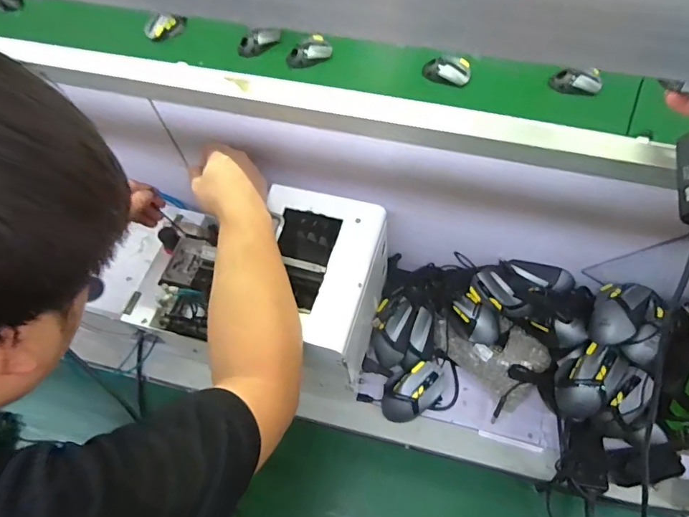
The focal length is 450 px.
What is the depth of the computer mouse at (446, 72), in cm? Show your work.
Edges: (422, 67), (471, 76)
Real span ≈ 12.0 cm
Apparent span = √((471 - 422)² + (76 - 67)²) = 50 px
Distance = focal length · real span / apparent span = 450 · 12.0 / 50 = 108.0 cm
